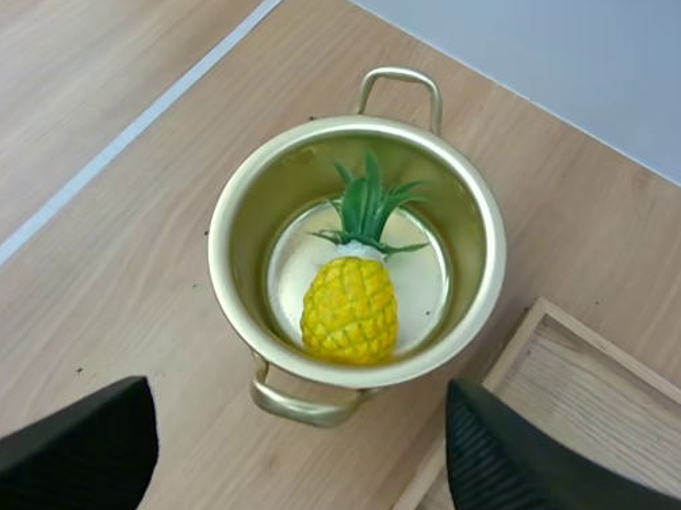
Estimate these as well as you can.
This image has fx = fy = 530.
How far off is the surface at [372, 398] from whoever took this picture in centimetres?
It's roughly 32.8 cm from the lens.
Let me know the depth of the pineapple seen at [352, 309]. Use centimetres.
29.0 cm from the camera.
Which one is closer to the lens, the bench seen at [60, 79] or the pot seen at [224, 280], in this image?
The pot is closest.
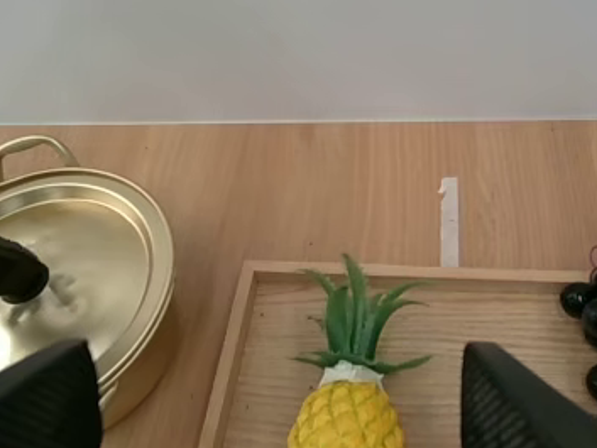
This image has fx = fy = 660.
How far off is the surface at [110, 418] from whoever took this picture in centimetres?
It's roughly 38.3 cm from the lens.
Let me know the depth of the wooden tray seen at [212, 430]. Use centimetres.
36.0 cm from the camera.
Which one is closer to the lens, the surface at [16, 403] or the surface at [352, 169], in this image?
The surface at [16, 403] is closest.
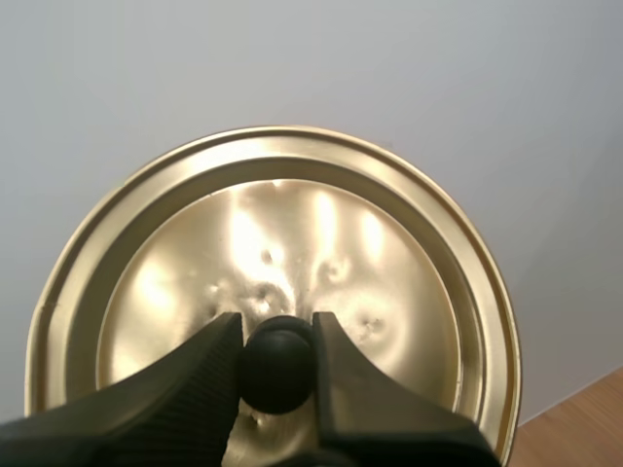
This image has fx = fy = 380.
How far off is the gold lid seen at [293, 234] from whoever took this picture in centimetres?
It's roughly 14.8 cm from the lens.
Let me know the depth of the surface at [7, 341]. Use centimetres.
35.9 cm from the camera.
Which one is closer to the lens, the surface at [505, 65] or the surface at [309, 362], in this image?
The surface at [309, 362] is closest.
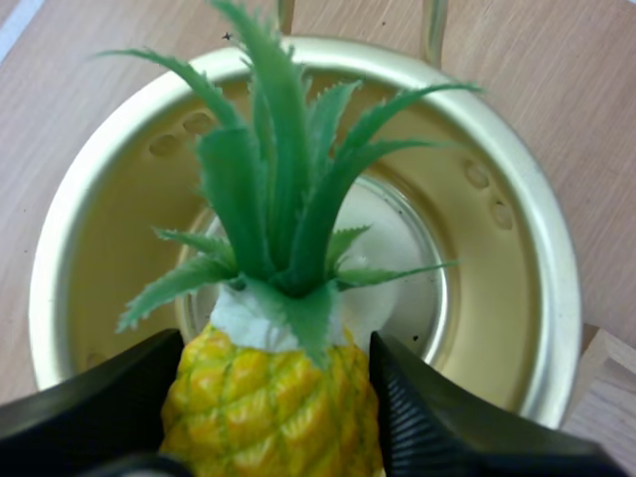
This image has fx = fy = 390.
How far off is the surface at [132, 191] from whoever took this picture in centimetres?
It's roughly 13.5 cm from the lens.
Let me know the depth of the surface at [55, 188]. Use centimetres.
19.7 cm from the camera.
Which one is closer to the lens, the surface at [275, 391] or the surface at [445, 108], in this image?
The surface at [275, 391] is closest.
